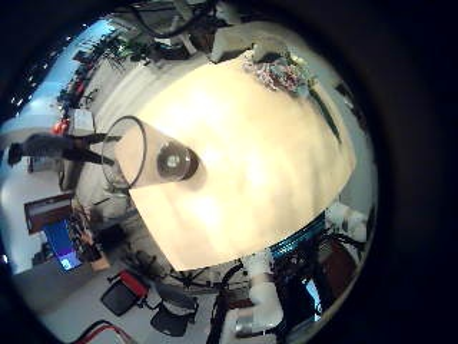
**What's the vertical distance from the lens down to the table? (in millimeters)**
361 mm

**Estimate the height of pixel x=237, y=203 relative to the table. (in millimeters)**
0 mm

